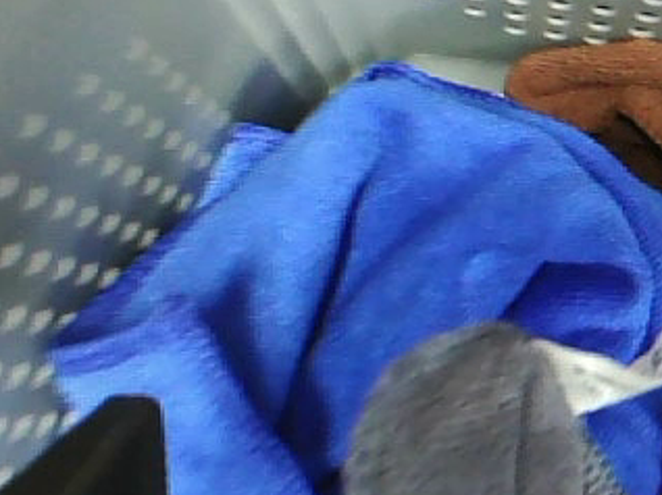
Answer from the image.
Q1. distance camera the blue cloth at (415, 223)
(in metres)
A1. 0.214 metres, roughly.

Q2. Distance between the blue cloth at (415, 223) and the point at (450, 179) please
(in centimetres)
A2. Around 1.2 centimetres, point to point.

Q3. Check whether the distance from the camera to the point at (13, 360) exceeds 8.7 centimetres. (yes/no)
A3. yes

